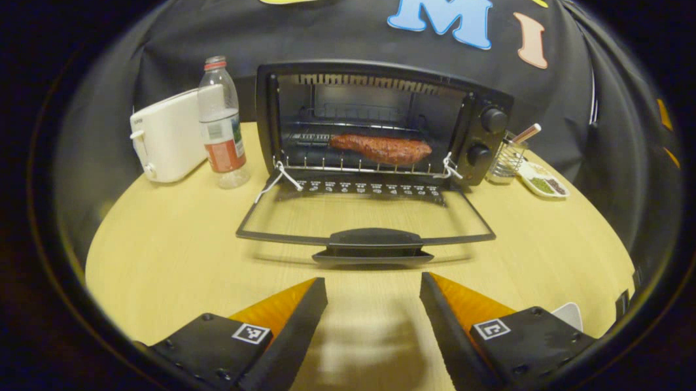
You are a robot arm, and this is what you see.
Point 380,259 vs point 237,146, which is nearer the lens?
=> Point 380,259.
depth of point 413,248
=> Approx. 0.184m.
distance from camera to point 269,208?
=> Approx. 0.280m.
